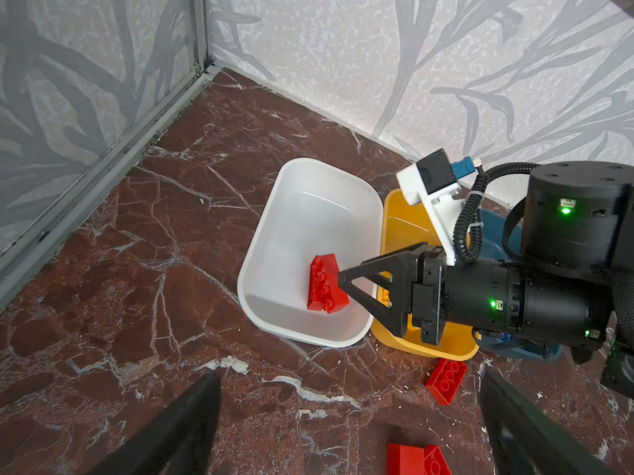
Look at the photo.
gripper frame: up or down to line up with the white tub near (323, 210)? In gripper coordinates, the vertical direction toward the white tub near (323, 210) is down.
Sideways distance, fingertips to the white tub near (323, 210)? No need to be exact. 4 cm left or so.
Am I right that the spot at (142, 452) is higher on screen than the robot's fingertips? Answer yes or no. No.
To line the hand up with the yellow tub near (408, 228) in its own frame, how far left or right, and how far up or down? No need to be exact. To center the yellow tub near (408, 228) on the tool axis, the gripper moves 11 cm right and 12 cm down.
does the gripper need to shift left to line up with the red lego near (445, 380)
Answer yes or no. No.
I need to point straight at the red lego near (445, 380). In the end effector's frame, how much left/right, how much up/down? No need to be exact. The sideways and vertical offset from the gripper's axis to the red lego near (445, 380) is 14 cm right and 25 cm down.
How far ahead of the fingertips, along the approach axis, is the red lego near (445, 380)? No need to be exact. About 18 cm.
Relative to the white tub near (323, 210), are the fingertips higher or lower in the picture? In the picture, the fingertips appear lower than the white tub near (323, 210).
